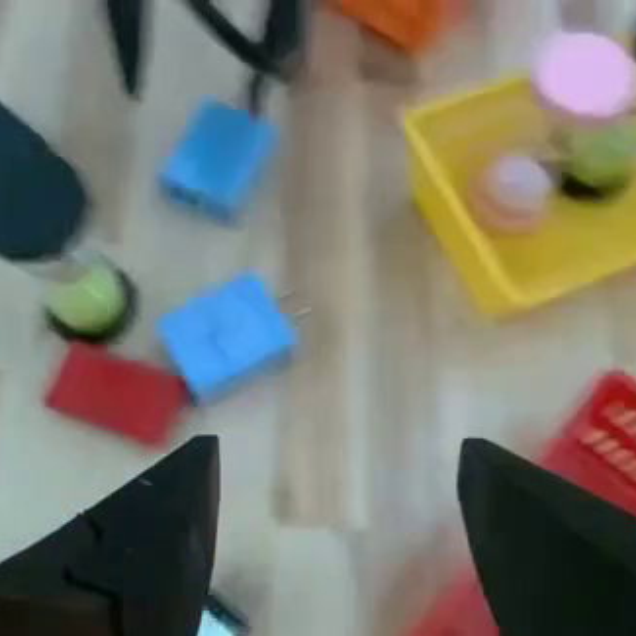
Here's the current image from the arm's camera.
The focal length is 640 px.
To reach the red block at [120, 394] from the image centre, should the gripper move towards or away from the image's right edge?
(a) towards (b) away from
Answer:
(b) away from
Which side of centre, left or right, is the only one the red block at [120, 394] is absent from?
(a) right (b) left
Answer:
(a) right
